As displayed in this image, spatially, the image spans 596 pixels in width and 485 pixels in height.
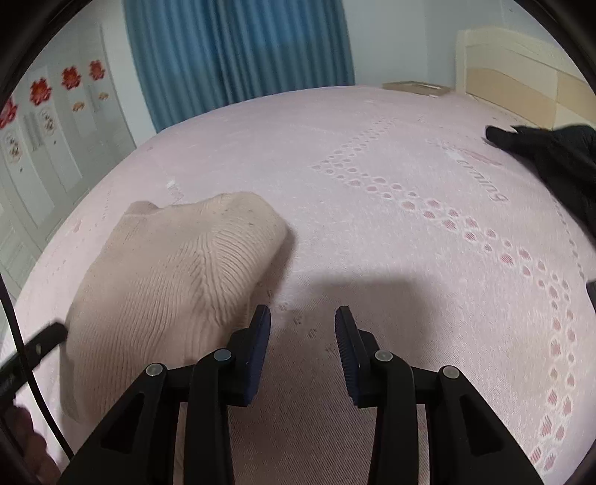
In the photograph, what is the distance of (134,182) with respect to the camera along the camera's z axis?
1.608 ft

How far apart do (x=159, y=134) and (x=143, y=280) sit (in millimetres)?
1416

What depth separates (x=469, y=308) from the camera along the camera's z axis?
0.141 m

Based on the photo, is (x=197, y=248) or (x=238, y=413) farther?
(x=197, y=248)

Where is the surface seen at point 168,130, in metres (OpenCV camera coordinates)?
(-0.797, -0.736, 1.057)

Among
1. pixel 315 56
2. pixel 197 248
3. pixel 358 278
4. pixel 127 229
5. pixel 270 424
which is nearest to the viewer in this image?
pixel 270 424

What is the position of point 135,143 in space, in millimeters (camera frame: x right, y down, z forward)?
(-1782, -1175, 1765)

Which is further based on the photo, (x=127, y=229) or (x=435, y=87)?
(x=435, y=87)

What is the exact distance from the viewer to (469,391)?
0.170ft

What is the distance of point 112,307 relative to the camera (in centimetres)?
11.9

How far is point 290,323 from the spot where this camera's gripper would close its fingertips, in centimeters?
3.8

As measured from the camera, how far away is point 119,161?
1557 mm

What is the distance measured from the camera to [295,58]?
54.93 inches

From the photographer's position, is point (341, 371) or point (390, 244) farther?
point (390, 244)

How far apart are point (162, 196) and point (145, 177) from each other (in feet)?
0.745

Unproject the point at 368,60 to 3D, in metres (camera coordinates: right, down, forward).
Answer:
(0.571, -1.673, 1.404)

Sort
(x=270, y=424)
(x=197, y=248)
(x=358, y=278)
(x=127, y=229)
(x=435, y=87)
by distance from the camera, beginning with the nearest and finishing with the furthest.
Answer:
(x=270, y=424), (x=197, y=248), (x=358, y=278), (x=127, y=229), (x=435, y=87)

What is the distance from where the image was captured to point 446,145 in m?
0.356

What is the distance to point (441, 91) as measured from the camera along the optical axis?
91.4cm

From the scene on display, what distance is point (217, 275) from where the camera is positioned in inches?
5.06

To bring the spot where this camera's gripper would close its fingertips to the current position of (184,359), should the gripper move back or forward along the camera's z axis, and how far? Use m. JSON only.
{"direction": "back", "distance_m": 0.035}

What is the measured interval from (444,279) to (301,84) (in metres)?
2.039

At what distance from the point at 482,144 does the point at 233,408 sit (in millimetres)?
638

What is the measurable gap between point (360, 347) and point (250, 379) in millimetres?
44

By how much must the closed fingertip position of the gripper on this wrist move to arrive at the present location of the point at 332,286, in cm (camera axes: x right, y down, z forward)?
(2.2, -1.1, 5.1)

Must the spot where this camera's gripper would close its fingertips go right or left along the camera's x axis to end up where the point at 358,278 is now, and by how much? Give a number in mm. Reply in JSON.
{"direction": "right", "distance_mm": 44}

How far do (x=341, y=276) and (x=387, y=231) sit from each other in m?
0.072
